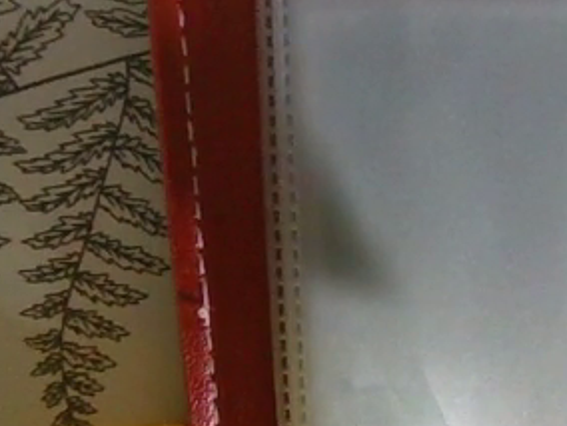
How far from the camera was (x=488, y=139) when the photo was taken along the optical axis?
0.289 feet

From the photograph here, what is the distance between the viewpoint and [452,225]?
0.089 m

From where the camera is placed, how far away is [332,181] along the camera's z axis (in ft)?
0.283

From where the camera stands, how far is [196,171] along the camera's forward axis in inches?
3.53

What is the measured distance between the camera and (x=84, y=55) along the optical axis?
0.091m

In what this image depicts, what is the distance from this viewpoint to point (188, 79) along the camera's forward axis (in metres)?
0.088

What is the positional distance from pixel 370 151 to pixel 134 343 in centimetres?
3.6

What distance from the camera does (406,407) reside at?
0.092 m

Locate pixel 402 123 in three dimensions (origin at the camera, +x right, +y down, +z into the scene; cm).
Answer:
(1.3, -1.0, 8.6)

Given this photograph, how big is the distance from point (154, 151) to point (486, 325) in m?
0.044

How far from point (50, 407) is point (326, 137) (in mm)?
45

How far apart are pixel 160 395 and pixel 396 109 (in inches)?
1.75

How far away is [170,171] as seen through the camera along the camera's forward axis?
0.091 m

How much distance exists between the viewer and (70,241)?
0.094 metres

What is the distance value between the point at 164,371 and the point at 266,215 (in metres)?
0.024

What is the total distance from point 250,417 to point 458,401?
2.5 cm

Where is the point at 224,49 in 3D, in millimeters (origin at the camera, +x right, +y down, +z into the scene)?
(-6, -18, 87)

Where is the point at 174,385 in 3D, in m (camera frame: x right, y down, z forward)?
(-0.013, 0.020, 0.098)
